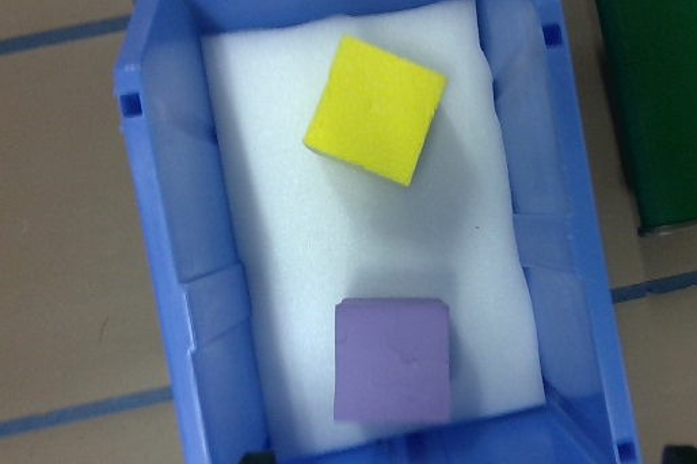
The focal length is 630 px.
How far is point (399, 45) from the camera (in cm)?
38.6
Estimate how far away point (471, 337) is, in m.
0.39
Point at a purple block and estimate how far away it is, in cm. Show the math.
Location: (393, 360)
Edges: (335, 366), (449, 366)
Span in the image = 449 - 335 = 114 px
Physical span: about 6.0 cm
Distance = focal length * physical span / span in the image = 630 * 6.0 / 114 = 33.2 cm
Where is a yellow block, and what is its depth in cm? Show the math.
Location: (376, 110)
Edges: (355, 164), (397, 55)
Span in the image = sqrt((397 - 355)^2 + (164 - 55)^2) = 117 px
Physical span: about 6.3 cm
Distance = focal length * physical span / span in the image = 630 * 6.3 / 117 = 33.9 cm
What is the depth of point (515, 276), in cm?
39.6
